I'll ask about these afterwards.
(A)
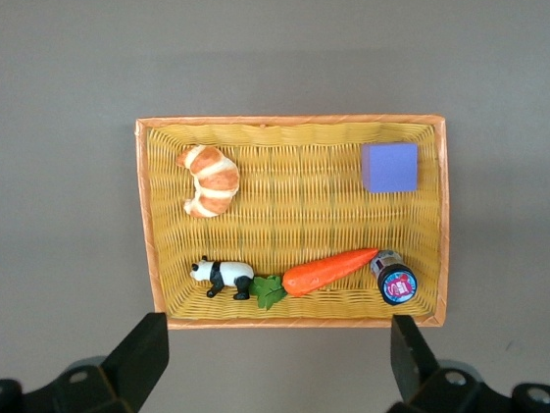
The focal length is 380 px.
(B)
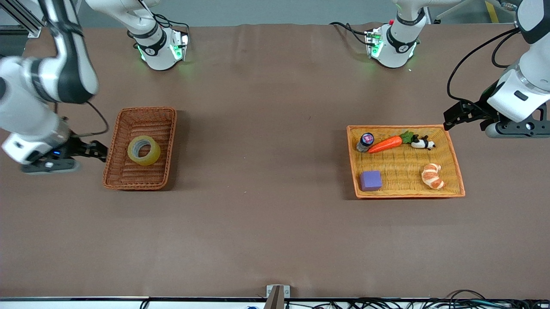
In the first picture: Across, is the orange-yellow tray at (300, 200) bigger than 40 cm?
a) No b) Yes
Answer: a)
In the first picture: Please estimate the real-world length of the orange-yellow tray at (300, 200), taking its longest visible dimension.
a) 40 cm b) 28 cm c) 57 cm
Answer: a)
